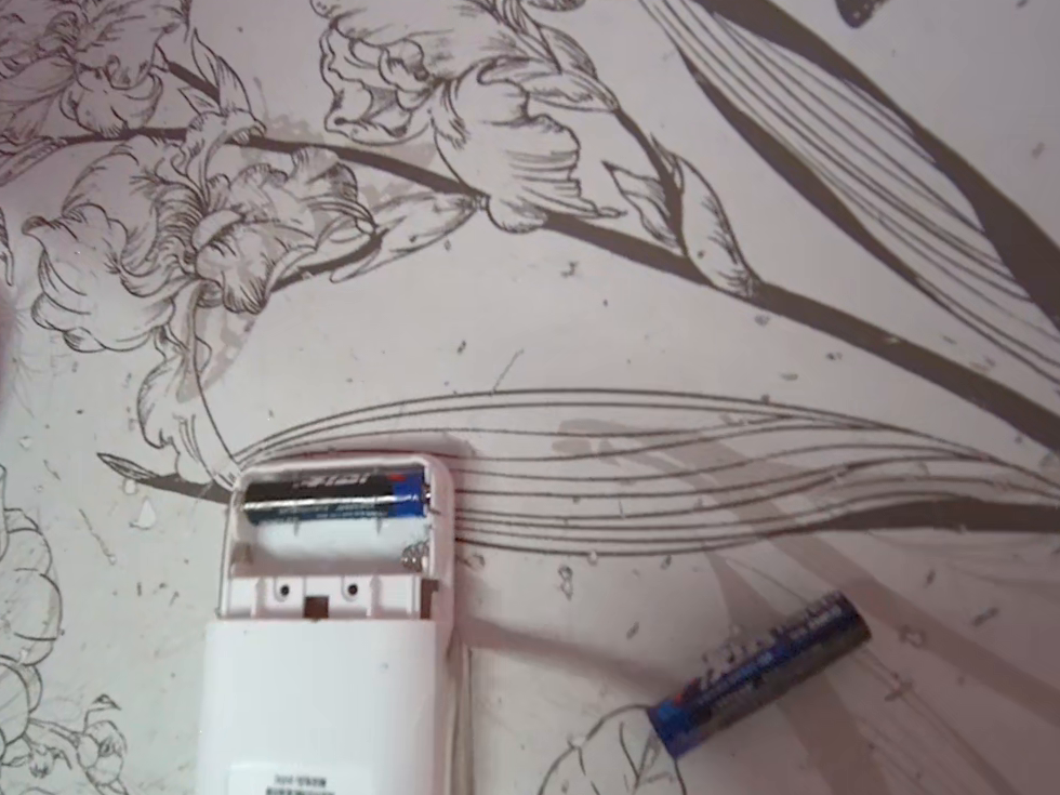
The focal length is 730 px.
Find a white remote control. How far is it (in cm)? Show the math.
Position in the image: (325, 727)
Endpoints: (196, 781), (451, 790)
Span in the image = √((451 - 196)² + (790 - 781)²) = 255 px
Physical span ≈ 5.3 cm
Depth = focal length × physical span / span in the image = 730 × 5.3 / 255 = 15.2 cm
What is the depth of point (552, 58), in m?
0.188
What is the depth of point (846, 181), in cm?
16.0
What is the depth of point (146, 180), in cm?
21.8
